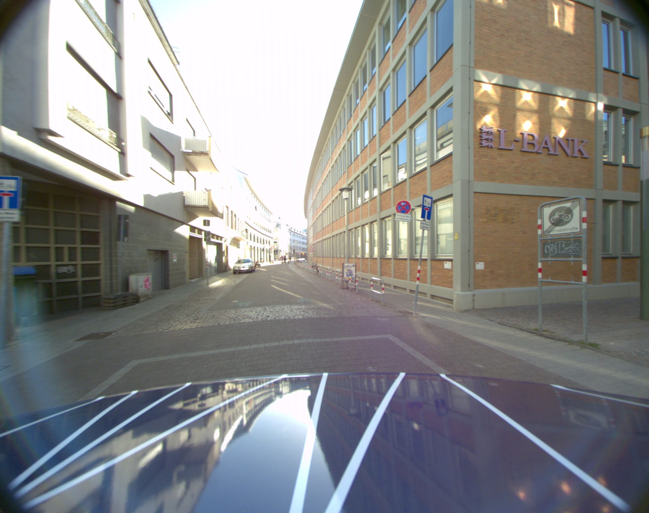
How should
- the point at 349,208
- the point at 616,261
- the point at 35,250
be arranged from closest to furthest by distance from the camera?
the point at 35,250, the point at 616,261, the point at 349,208

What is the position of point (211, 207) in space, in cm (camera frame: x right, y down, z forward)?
(-658, -297, 1311)

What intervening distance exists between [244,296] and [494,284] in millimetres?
8885

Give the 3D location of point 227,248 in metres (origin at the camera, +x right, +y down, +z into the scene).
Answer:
(-10.92, -1.22, 25.47)

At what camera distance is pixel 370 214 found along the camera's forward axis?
1250cm

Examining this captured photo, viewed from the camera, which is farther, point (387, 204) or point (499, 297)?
point (387, 204)

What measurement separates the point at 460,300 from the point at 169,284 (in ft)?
40.9

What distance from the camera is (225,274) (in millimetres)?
21123

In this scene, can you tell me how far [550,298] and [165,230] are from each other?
15350 millimetres

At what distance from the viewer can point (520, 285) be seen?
7043 millimetres

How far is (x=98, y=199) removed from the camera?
274 inches

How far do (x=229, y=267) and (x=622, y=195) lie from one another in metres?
28.0

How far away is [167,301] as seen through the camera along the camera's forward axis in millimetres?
9061

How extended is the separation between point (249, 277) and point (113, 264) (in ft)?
34.9

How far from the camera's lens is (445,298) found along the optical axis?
7130 millimetres

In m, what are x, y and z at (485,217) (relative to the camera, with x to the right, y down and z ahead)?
(4.69, -1.23, 6.72)

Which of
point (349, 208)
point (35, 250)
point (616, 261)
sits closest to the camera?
point (35, 250)

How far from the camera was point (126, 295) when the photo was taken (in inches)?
316

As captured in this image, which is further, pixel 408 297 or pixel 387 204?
pixel 387 204

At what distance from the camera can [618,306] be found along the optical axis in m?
7.35

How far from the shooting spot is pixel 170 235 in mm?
11406

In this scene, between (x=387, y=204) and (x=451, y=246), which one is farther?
(x=387, y=204)

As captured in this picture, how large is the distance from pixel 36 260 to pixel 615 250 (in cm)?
1818
